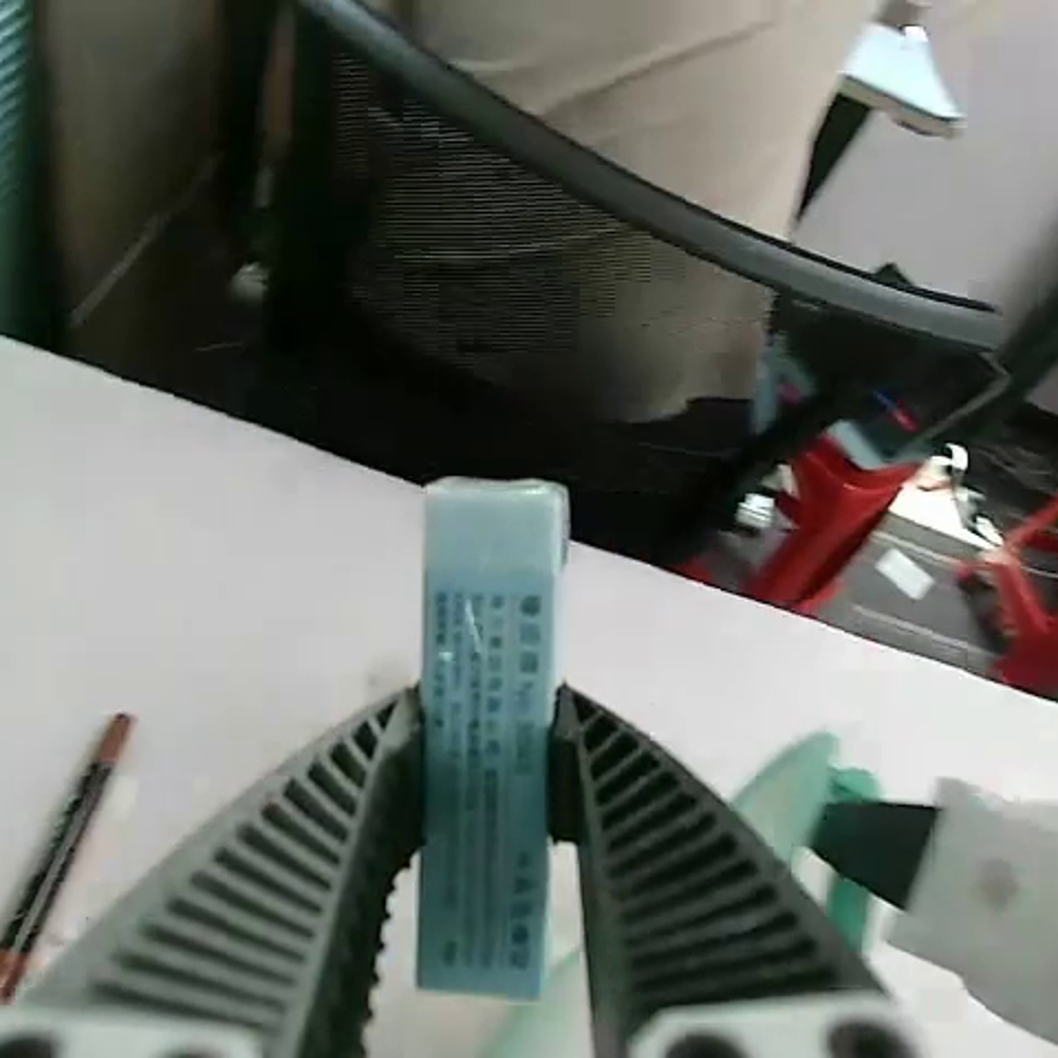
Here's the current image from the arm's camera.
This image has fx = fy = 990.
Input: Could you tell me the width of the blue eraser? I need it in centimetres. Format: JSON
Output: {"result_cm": 1.5}
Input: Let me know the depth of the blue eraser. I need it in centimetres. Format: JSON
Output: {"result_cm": 12.7}
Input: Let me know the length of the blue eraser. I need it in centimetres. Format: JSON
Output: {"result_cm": 6.6}
